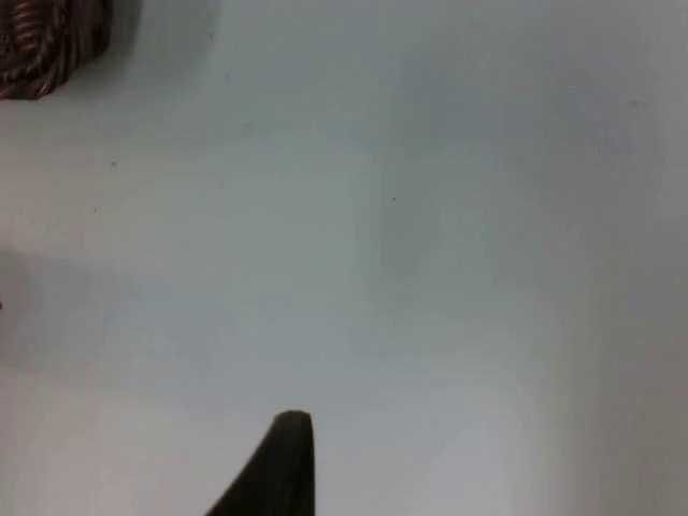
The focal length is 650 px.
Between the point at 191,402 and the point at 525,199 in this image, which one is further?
the point at 191,402

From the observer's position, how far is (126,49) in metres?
0.362

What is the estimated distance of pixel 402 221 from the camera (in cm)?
32.4

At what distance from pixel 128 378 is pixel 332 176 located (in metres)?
0.156

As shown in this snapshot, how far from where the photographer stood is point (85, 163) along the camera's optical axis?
36.7 centimetres

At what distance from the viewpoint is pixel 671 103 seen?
298mm

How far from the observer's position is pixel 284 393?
13.25 inches

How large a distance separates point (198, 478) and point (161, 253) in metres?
0.122

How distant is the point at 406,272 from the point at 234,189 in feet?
0.332

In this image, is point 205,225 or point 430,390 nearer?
point 430,390

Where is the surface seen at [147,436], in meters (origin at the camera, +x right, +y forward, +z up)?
(-0.105, 0.355, -0.086)

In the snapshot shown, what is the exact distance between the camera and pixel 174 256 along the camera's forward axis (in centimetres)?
35.3

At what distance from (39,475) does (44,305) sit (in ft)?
0.312

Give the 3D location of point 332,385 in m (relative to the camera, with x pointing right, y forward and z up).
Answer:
(-0.005, 0.331, -0.055)

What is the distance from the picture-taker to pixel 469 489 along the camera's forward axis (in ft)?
1.031

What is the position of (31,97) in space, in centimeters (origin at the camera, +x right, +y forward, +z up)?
(-14.4, 30.5, 8.3)

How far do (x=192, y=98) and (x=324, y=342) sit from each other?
5.85 inches

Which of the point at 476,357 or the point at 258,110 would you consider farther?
the point at 258,110

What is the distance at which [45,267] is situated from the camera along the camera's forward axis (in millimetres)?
371

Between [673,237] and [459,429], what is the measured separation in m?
0.131

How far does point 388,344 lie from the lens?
0.325 m
